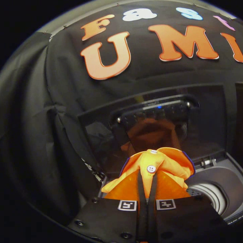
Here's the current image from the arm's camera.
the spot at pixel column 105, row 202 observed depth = 63 millimeters.
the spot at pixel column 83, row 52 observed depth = 579 millimeters.
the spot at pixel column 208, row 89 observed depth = 177 millimeters.
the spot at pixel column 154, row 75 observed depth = 512 millimeters.
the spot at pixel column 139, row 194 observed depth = 79 millimeters.
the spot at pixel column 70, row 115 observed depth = 735 millimeters.
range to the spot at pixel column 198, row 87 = 185 millimeters.
